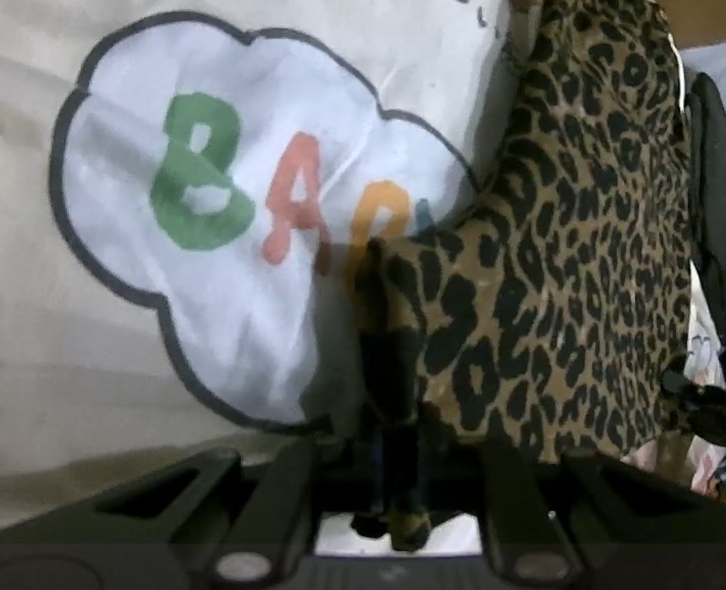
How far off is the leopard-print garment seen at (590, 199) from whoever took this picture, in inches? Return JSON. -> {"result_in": 9.8}
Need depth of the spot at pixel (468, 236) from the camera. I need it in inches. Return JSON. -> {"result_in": 7.1}
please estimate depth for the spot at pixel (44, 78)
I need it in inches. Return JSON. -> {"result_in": 3.9}
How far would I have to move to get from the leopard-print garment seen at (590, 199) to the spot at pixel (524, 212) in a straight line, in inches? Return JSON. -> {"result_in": 2.8}
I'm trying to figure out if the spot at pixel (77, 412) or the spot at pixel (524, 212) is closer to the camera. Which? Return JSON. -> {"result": "spot at pixel (77, 412)"}
